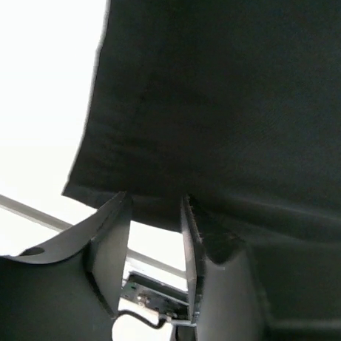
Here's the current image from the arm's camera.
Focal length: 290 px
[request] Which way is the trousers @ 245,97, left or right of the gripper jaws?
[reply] Right.
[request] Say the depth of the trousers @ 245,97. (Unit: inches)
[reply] 4.6 inches.
